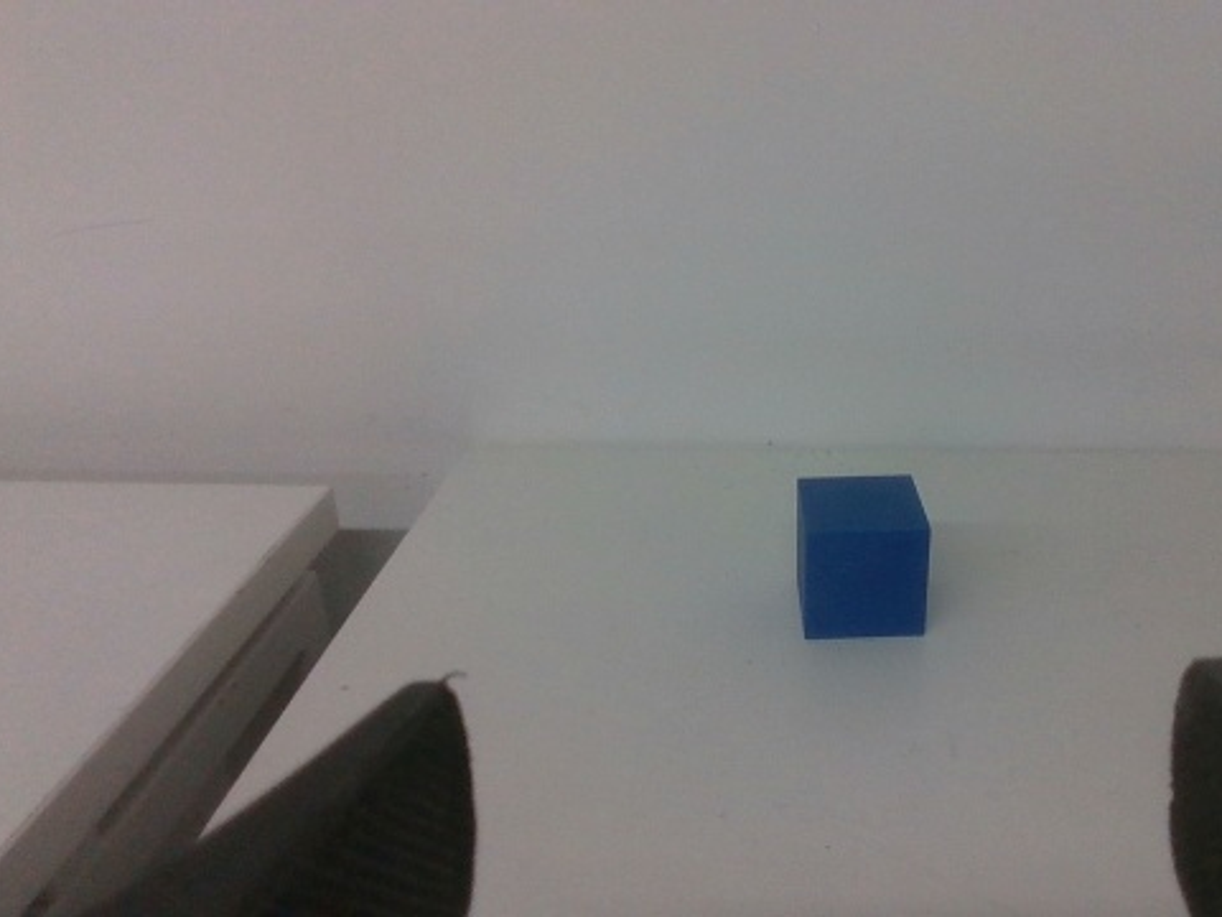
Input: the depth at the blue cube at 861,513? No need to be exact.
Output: approx. 45 centimetres
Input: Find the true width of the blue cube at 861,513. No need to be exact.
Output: approx. 5 centimetres
